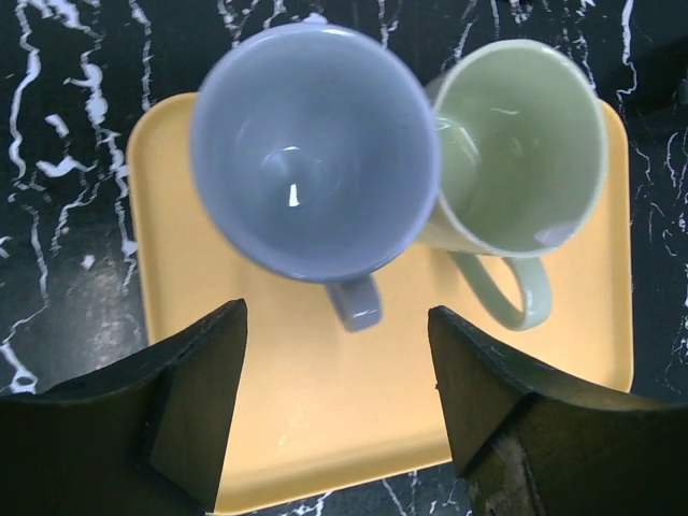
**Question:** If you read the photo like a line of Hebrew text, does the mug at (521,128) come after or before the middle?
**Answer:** before

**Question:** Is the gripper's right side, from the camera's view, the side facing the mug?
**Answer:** yes

